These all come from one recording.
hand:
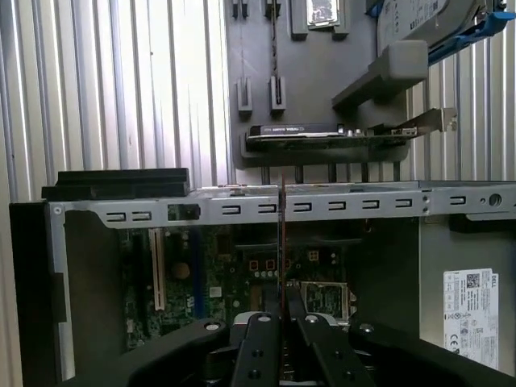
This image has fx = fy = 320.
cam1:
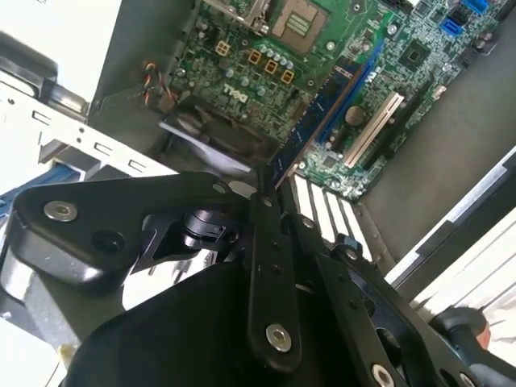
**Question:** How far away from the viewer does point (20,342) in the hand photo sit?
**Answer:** 190 millimeters

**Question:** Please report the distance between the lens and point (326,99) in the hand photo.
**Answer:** 355 millimeters

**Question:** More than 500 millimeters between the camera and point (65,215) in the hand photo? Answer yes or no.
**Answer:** no

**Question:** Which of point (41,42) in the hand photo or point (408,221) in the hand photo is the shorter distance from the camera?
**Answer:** point (408,221) in the hand photo

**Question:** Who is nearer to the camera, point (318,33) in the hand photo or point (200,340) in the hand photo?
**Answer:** point (200,340) in the hand photo

